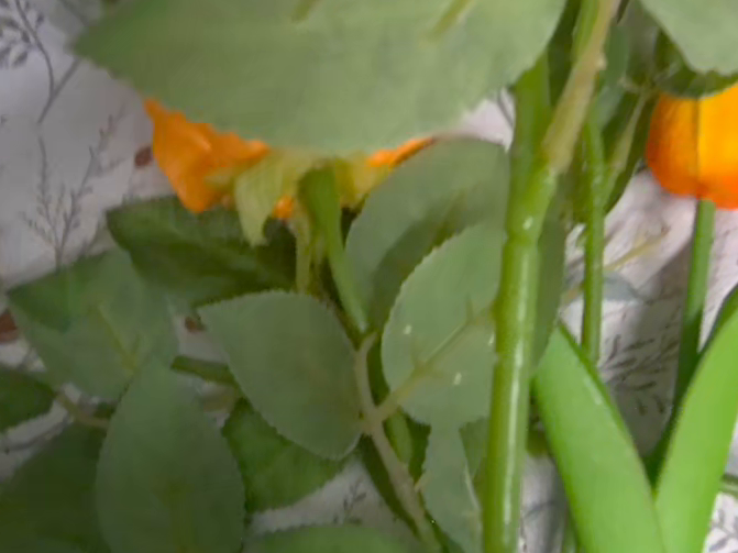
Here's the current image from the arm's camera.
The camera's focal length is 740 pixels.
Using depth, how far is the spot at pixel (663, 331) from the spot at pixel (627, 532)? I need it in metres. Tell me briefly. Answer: About 0.054 m apart.
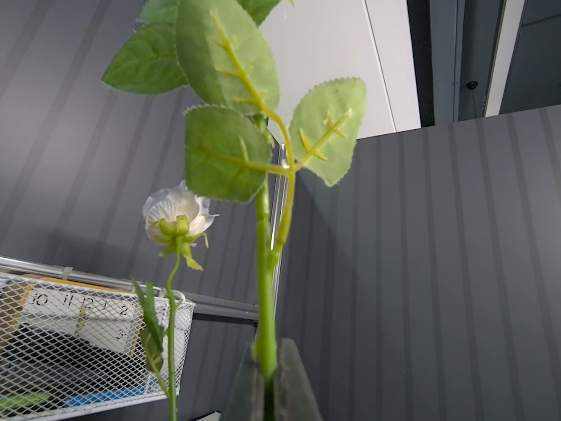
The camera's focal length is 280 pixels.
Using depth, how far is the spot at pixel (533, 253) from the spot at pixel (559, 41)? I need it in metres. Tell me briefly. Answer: About 2.588 m apart.
